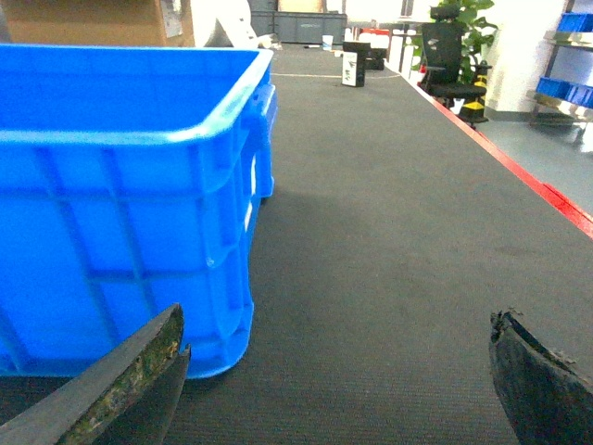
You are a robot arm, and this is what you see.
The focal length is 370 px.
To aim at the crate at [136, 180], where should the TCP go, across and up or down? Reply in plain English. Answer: That's 3 inches left and 0 inches up.
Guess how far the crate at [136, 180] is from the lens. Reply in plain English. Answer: I'd estimate 6 inches.
